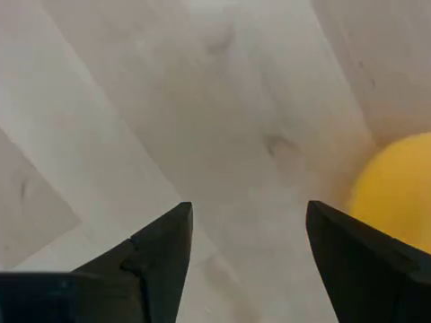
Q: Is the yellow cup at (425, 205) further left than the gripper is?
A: nope
